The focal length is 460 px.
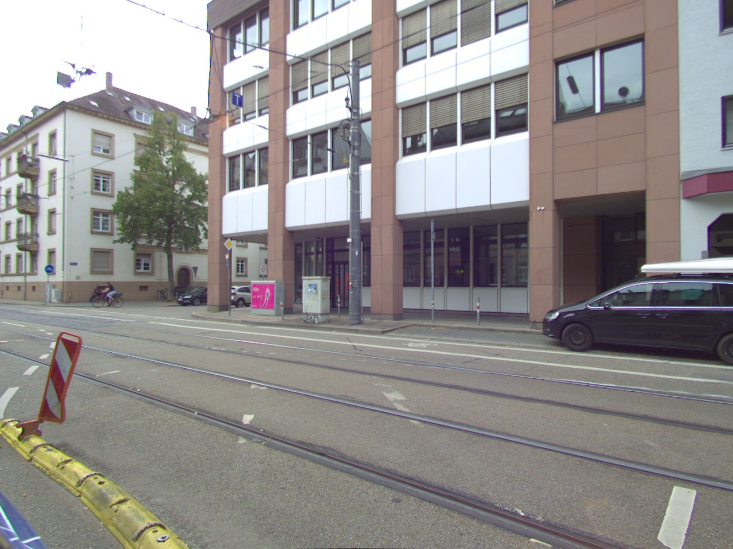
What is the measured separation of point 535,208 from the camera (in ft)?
45.1

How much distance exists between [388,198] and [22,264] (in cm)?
4054

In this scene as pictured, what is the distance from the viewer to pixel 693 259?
991 centimetres

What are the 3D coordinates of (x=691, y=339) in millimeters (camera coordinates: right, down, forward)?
(6525, 1270, 9349)

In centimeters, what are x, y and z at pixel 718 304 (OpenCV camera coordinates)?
(691, 57, 915)

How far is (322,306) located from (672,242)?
1070 centimetres

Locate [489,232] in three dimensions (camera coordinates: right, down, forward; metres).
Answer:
(6.12, -2.05, 22.87)

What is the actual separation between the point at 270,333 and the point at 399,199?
6601mm

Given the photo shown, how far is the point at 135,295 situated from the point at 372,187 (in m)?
30.3

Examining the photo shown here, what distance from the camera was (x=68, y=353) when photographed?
9.55 m

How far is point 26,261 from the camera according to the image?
40667mm

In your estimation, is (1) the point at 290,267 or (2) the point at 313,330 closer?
(2) the point at 313,330

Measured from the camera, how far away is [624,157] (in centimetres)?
1239

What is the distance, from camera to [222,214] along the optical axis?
76.9ft

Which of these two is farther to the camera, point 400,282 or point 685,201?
point 400,282

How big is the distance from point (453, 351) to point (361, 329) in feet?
16.7

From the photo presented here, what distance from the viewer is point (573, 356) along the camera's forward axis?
9874 millimetres

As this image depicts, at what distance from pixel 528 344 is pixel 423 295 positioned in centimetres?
906

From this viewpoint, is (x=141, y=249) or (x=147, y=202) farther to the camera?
(x=141, y=249)

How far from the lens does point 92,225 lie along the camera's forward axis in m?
36.6

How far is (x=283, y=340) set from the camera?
1244cm

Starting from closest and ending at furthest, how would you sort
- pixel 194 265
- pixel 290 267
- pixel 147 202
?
1. pixel 290 267
2. pixel 147 202
3. pixel 194 265

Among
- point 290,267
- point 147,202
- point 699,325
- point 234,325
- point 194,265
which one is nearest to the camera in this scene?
point 699,325
